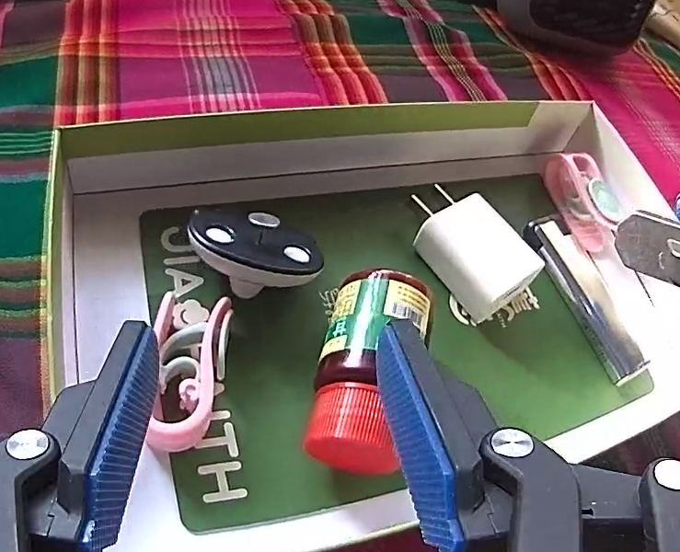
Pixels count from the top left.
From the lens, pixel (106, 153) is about 0.188 m away.
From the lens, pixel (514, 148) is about 0.258 m away.
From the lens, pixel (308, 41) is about 0.289 m away.
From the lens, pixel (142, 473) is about 0.152 m away.
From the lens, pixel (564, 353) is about 0.211 m away.
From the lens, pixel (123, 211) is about 0.201 m away.
